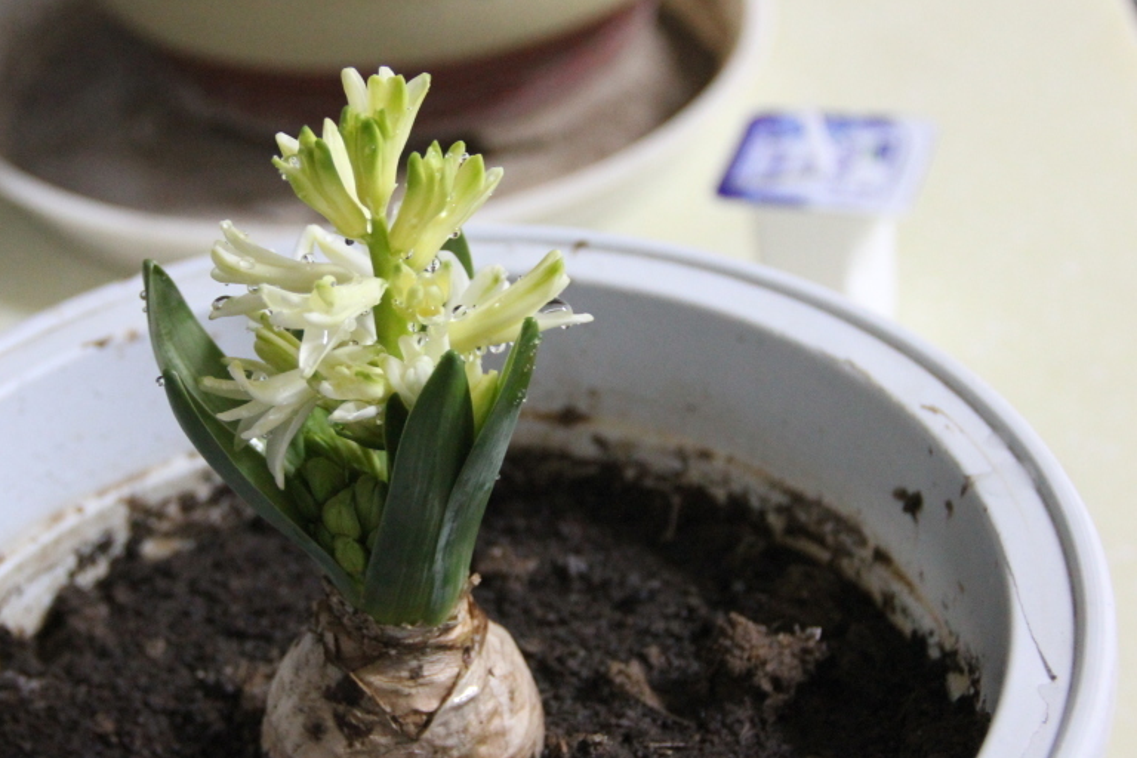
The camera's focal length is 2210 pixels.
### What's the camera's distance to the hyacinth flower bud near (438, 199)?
The camera is 0.392 meters from the hyacinth flower bud near (438, 199).

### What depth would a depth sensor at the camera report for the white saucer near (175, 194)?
0.778 meters from the camera.

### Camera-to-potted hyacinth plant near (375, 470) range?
Somewhere near 0.426 meters.

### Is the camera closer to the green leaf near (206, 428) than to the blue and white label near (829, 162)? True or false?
True

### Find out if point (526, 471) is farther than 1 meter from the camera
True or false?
False

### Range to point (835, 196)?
About 0.654 meters from the camera.

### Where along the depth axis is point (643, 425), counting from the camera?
0.531 meters or so.

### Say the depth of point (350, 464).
It's 0.428 meters away.

